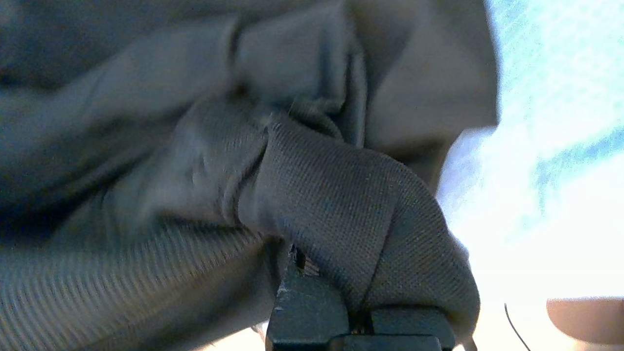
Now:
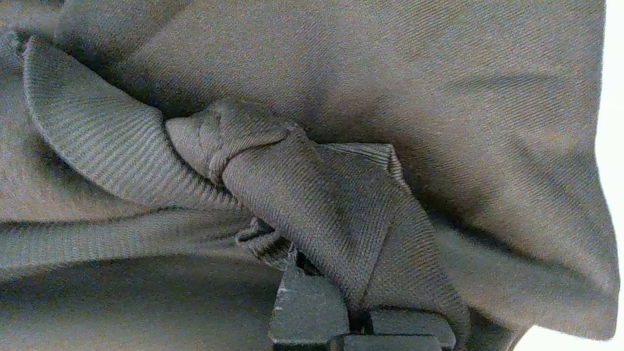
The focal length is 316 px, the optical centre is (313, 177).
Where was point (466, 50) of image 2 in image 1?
out of view
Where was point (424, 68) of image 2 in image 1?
out of view
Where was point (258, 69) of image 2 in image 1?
out of view
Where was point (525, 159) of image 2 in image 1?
out of view
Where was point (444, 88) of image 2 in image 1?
out of view
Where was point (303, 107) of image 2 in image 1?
out of view
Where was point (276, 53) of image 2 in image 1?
out of view
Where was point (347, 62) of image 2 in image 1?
out of view
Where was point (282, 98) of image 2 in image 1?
out of view
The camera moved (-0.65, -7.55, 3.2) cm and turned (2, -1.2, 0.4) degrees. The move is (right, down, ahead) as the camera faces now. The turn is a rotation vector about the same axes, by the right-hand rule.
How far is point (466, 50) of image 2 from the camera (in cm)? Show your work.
In image 1: out of view, so can't triangulate
Estimated depth: about 11.0 cm
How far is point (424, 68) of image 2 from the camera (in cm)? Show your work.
In image 1: out of view, so can't triangulate
Estimated depth: about 11.3 cm
